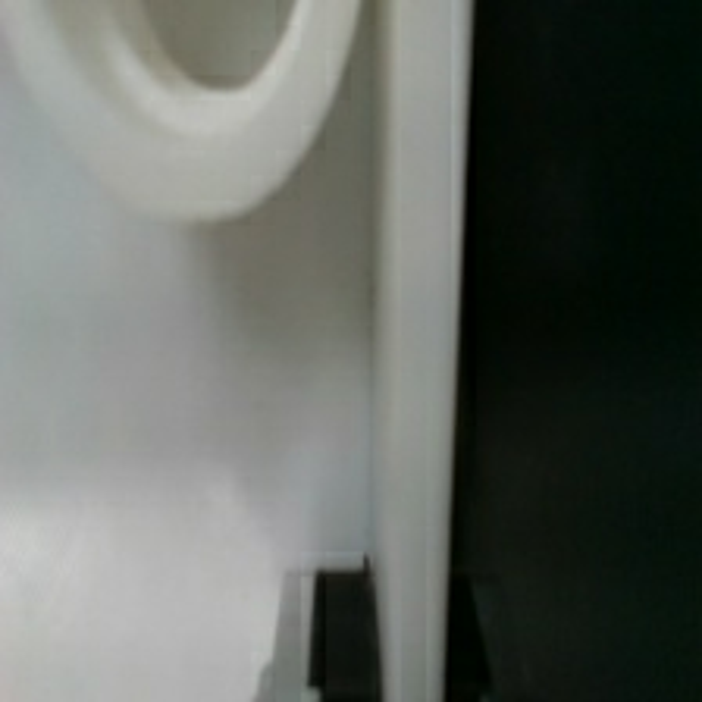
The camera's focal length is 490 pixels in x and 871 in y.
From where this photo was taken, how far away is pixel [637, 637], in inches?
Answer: About 3.9 inches.
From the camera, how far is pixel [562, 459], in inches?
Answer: About 3.6 inches.
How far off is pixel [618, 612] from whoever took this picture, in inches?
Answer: About 3.9 inches.
